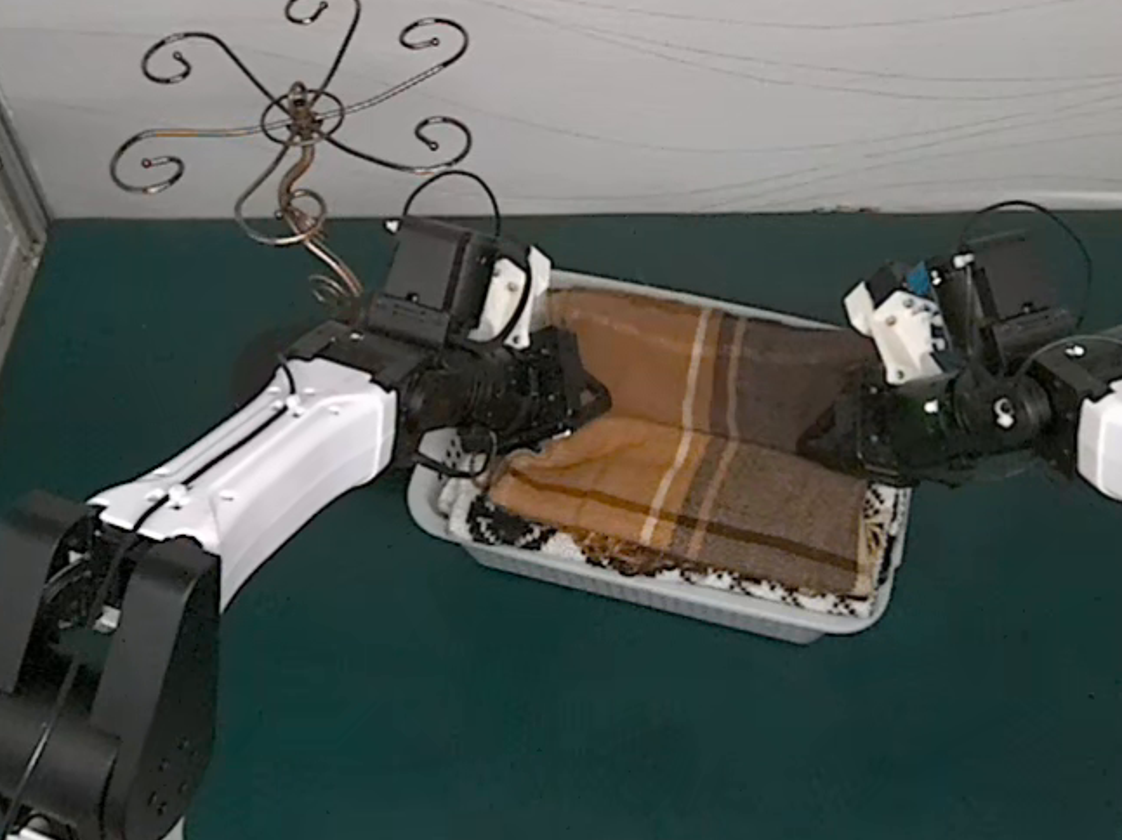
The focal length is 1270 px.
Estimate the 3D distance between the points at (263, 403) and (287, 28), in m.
0.370
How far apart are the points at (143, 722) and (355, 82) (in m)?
0.504
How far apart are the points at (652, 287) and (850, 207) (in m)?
0.321
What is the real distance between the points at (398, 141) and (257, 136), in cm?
9.5
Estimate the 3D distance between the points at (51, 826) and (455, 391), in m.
0.306
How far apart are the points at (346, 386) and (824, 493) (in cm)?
34.5
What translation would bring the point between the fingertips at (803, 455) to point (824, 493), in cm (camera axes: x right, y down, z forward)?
0.4, 2.0, -5.7
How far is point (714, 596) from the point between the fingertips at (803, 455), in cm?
12.1
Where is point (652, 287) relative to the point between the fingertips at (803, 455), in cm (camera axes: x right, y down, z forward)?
-10.1, -12.4, 14.2
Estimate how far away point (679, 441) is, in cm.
87.6
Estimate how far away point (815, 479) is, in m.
0.856
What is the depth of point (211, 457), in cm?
57.4
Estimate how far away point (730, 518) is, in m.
0.830
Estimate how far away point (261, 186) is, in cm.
80.7
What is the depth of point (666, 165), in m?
1.196
